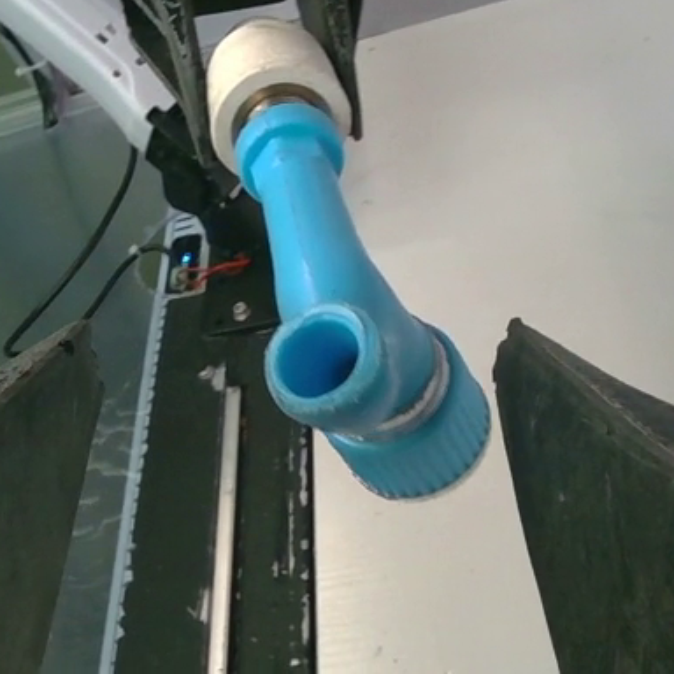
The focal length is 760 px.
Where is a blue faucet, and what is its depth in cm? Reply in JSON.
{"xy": [369, 380], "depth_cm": 11.4}
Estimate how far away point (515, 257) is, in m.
0.543
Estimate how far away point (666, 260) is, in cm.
50.3
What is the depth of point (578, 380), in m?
0.111
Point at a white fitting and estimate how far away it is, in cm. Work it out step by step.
Position in the image: (265, 55)
Edge pixels: (208, 108), (331, 65)
Span in the image = √((331 - 208)² + (108 - 65)²) = 130 px
Real span ≈ 3.4 cm
Distance = focal length × real span / span in the image = 760 × 3.4 / 130 = 19.9 cm
